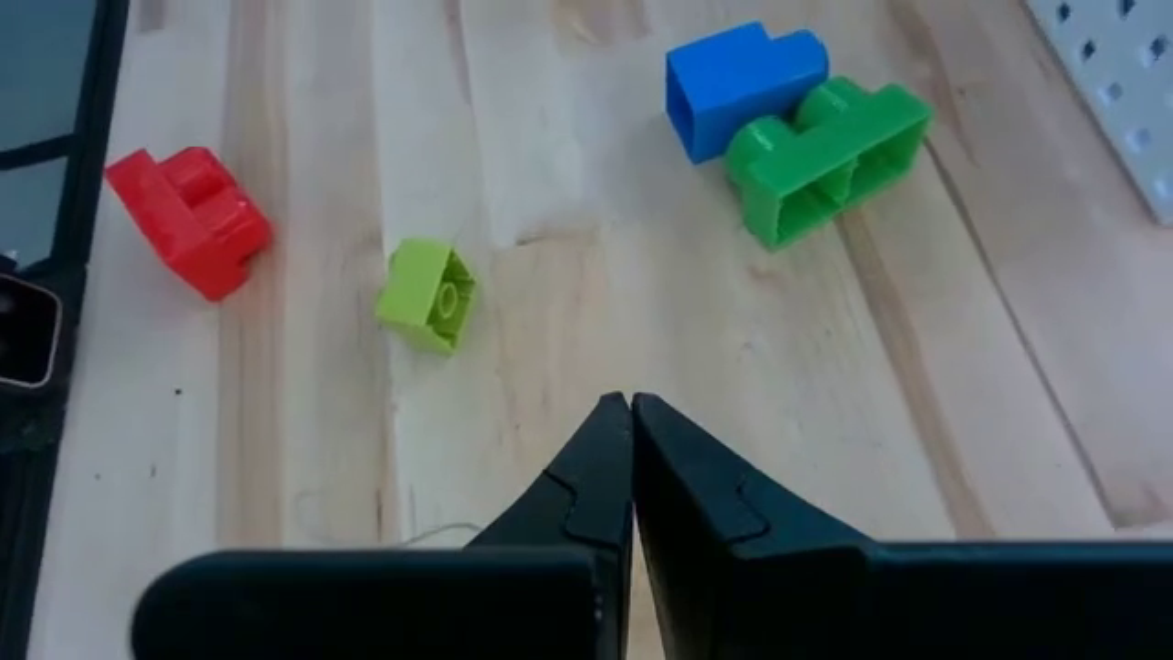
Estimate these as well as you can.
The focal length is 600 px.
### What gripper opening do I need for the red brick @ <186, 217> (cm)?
4.3 cm

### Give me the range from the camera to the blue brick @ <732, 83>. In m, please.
0.218 m

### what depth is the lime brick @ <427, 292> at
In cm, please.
20.4 cm

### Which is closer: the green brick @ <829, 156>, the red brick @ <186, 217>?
The green brick

